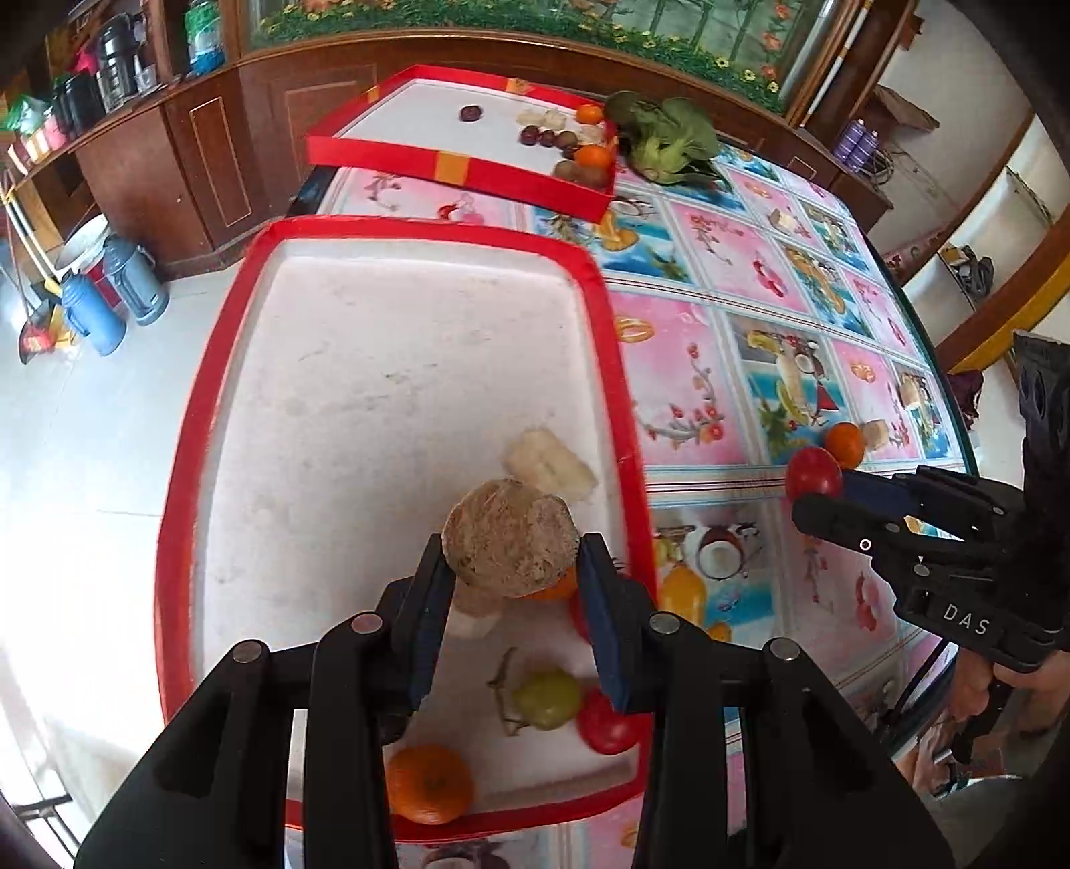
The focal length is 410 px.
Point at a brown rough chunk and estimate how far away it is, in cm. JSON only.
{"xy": [509, 538], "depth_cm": 10.4}
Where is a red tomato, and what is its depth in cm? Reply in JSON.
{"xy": [605, 725], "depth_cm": 13.2}
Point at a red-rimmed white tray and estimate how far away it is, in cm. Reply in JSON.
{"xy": [374, 374], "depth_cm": 19.8}
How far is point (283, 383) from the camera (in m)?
0.18
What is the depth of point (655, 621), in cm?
7.5
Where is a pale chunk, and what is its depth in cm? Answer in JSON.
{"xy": [550, 464], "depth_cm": 17.1}
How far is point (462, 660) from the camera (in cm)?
15.3
